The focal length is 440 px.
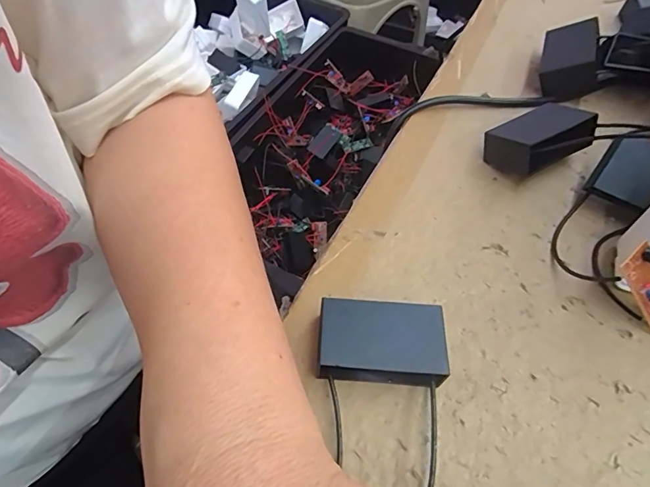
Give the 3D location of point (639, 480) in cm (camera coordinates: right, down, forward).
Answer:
(11.2, 8.5, 16.6)

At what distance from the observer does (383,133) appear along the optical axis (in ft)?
2.302

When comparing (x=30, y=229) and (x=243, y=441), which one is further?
(x=30, y=229)

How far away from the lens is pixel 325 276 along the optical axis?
0.671 ft

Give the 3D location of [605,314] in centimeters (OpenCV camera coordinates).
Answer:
(12.2, 3.1, 20.1)

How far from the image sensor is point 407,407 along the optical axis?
17.5 centimetres

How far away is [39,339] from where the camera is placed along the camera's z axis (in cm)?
23.4

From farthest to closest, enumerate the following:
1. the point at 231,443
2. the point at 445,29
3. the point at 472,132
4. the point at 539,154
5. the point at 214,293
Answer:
the point at 445,29 > the point at 472,132 > the point at 539,154 > the point at 214,293 > the point at 231,443

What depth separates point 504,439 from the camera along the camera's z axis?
0.560ft

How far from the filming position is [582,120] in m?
0.234

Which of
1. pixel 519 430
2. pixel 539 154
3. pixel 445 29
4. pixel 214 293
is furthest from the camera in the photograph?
pixel 445 29

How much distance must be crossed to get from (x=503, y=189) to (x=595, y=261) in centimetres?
5.5

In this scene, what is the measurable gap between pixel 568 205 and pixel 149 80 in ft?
0.702

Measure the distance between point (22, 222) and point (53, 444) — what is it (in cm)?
18.0

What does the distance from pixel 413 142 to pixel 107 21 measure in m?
0.165

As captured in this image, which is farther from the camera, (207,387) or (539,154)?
(539,154)

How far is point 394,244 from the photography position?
8.58 inches

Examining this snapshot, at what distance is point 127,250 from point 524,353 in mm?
171

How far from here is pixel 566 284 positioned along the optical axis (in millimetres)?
208

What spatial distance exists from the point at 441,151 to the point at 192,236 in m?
0.156

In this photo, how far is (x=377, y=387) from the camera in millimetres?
179

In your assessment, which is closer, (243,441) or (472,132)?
(243,441)

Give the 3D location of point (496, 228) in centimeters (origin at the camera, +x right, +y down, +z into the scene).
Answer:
(8.5, -0.7, 22.6)
